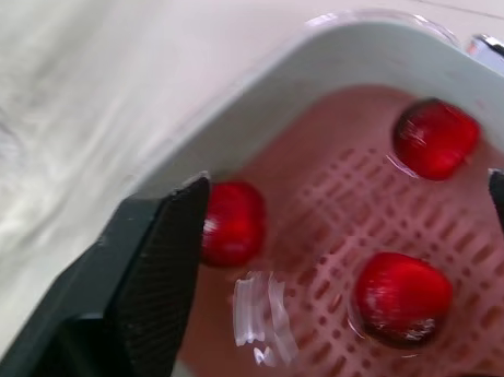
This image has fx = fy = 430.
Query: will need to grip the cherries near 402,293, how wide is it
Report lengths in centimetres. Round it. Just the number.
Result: 3
